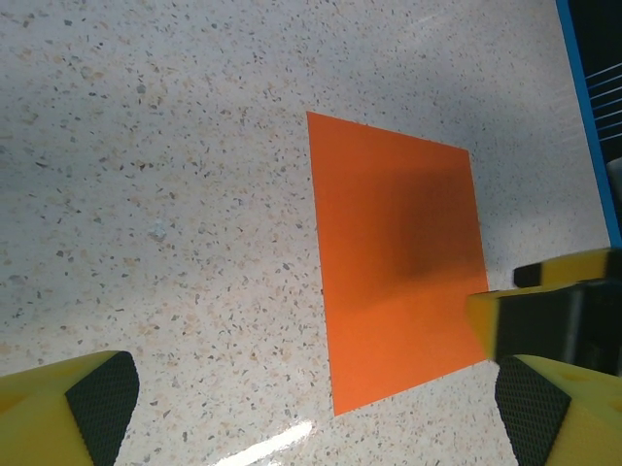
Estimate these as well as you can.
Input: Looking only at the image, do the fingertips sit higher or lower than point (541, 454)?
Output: Higher.
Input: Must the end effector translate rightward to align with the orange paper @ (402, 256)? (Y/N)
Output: Y.
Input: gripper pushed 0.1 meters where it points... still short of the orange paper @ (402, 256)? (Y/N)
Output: Y.
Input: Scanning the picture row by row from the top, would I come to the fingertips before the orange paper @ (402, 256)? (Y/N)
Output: N.
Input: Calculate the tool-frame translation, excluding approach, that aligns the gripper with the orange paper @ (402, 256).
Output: 0.063 meters right; 0.070 meters down.
